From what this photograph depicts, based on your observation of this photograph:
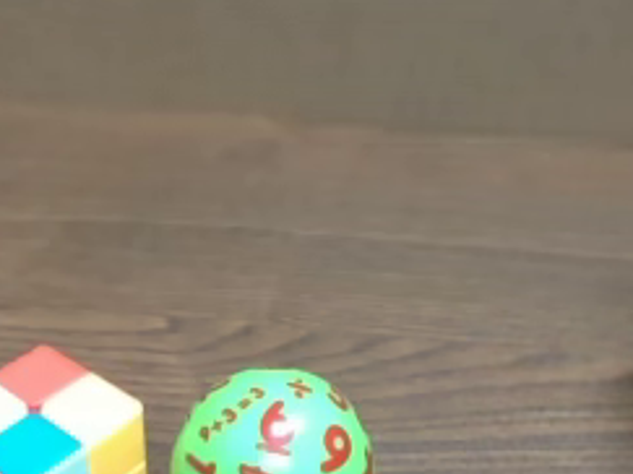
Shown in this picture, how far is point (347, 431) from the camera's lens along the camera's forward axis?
0.255 meters

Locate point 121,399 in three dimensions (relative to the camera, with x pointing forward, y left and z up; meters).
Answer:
(0.272, 0.064, -0.053)

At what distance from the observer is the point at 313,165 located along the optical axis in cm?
54.8

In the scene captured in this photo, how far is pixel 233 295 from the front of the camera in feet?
1.366

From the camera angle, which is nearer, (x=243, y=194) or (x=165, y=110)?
(x=243, y=194)

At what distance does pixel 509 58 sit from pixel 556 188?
0.100m

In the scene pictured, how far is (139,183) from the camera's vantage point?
20.18 inches

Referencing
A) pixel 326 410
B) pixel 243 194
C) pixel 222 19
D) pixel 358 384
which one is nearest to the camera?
pixel 326 410

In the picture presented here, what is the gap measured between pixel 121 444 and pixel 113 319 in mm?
134

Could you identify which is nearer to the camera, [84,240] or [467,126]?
[84,240]

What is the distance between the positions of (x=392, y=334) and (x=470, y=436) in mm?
72

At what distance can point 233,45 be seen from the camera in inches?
22.92

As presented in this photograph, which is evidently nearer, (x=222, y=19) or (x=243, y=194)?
(x=243, y=194)

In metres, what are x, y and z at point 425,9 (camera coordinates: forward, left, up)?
(0.564, -0.071, 0.149)

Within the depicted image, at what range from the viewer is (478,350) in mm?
391

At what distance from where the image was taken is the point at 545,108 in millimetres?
595

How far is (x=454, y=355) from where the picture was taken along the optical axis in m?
0.386

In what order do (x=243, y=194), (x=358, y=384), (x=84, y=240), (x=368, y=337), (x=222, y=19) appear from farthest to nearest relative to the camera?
1. (x=222, y=19)
2. (x=243, y=194)
3. (x=84, y=240)
4. (x=368, y=337)
5. (x=358, y=384)

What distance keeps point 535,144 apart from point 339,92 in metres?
0.141

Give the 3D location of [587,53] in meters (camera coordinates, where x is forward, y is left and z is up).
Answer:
(0.574, -0.181, 0.122)

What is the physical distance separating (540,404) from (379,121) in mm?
294

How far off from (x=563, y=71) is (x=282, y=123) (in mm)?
195

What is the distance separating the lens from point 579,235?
0.491m
